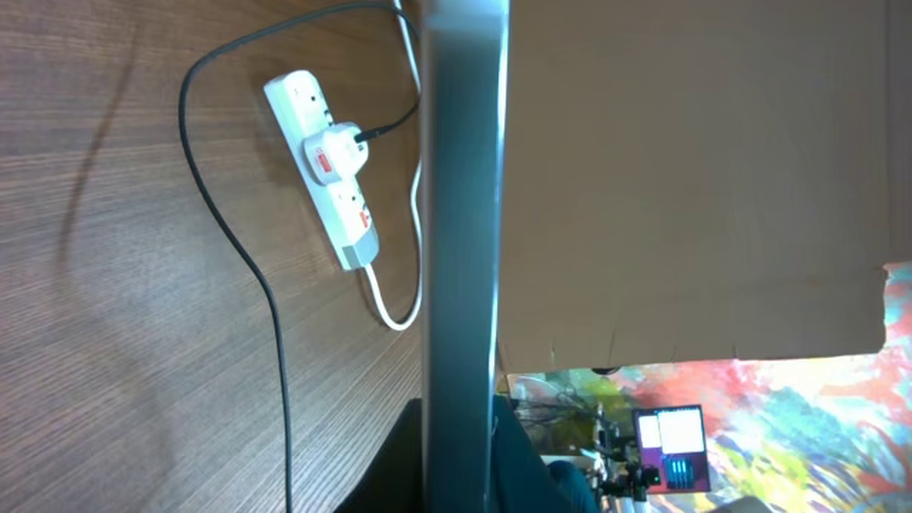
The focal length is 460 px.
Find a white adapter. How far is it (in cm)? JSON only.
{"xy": [331, 157], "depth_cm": 42.7}
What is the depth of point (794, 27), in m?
0.670
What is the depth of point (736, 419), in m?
2.301
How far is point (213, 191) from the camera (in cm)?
36.3
